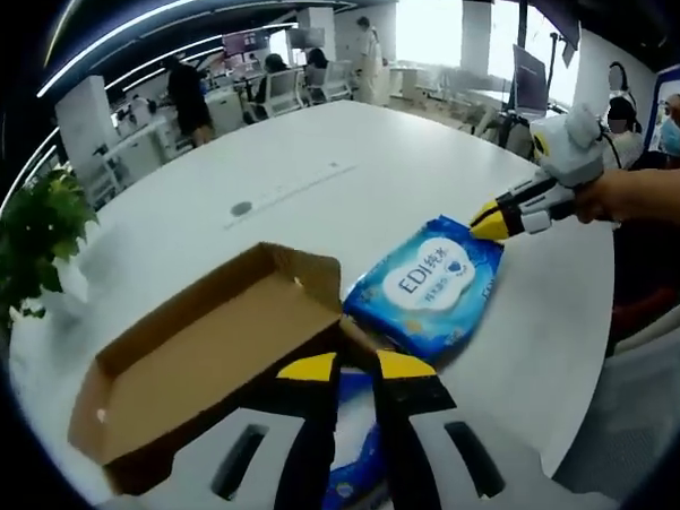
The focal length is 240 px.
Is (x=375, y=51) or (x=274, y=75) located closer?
(x=274, y=75)

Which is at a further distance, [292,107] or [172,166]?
[292,107]

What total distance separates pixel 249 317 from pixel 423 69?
500.8cm

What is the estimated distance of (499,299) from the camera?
24.0 cm

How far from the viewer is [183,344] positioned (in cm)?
19.9

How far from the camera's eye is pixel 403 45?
3.380 m

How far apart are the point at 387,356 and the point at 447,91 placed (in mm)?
4775

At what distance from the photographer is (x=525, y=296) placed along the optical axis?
0.234 metres

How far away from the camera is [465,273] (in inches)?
8.74

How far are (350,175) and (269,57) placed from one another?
2.303 metres

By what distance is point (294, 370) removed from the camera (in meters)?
0.094

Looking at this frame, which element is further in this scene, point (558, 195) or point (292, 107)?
point (292, 107)

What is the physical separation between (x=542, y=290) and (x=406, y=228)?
220 mm

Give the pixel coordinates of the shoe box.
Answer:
[203, 369]

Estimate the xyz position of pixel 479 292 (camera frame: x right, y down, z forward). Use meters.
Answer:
(0.138, 0.038, 0.207)

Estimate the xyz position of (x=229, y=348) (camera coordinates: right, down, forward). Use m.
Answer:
(-0.091, 0.076, 0.169)

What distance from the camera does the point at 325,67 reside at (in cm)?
231.2

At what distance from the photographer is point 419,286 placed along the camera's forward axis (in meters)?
0.220
